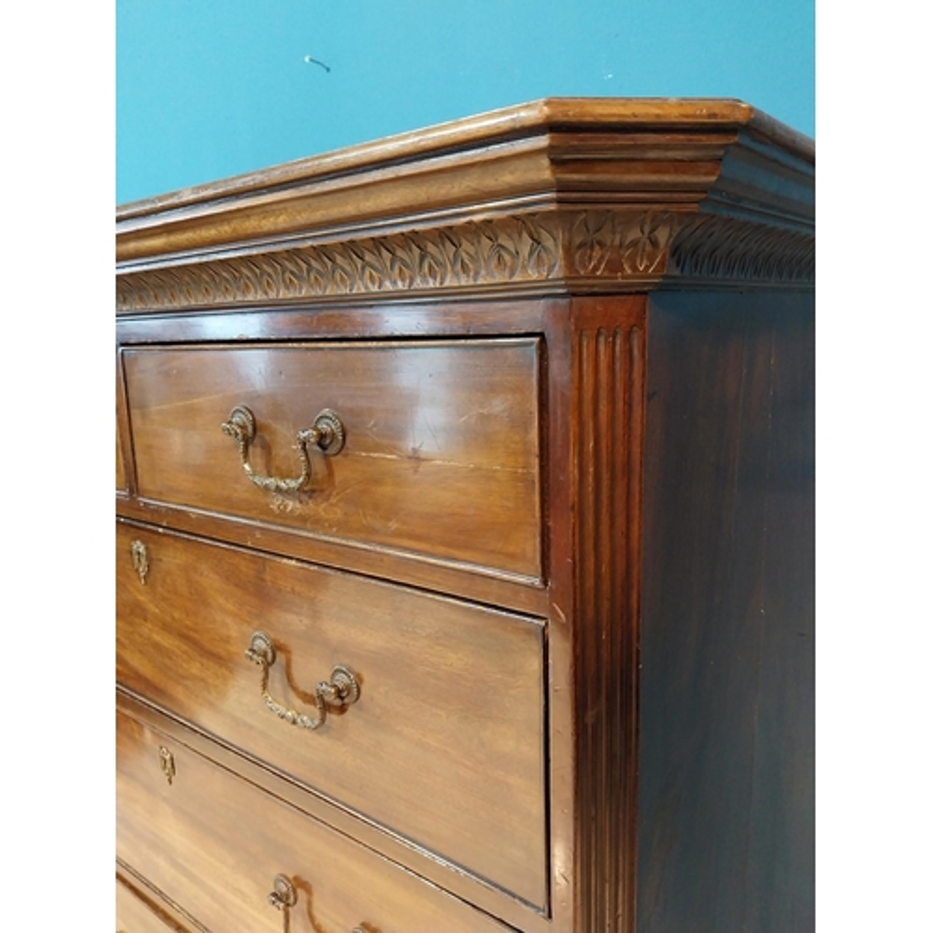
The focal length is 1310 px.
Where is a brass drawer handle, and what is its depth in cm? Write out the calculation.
Location: (305, 437)
Opposite edges: (224, 433), (342, 446)
Size in pixels = √((342 − 224)² + (446 − 433)²) = 119 px
Physical size ≈ 11.1 cm
Depth = focal length × physical size / size in pixels = 1310 × 11.1 / 119 = 122.2 cm
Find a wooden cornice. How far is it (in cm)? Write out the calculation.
Location: (491, 211)
Opposite edges: (116, 245), (810, 178)
Size in pixels = √((810 − 116)² + (245 − 178)²) = 697 px
Physical size ≈ 56.0 cm
Depth = focal length × physical size / size in pixels = 1310 × 56.0 / 697 = 105.3 cm
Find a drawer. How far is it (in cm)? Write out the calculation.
Location: (405, 706)
Opposite edges: (118, 568), (543, 795)
Size in pixels = √((543 − 118)² + (795 − 568)²) = 482 px
Physical size ≈ 45.9 cm
Depth = focal length × physical size / size in pixels = 1310 × 45.9 / 482 = 124.7 cm
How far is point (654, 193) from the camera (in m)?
0.995
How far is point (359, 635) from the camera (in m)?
1.245
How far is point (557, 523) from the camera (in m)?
1.075
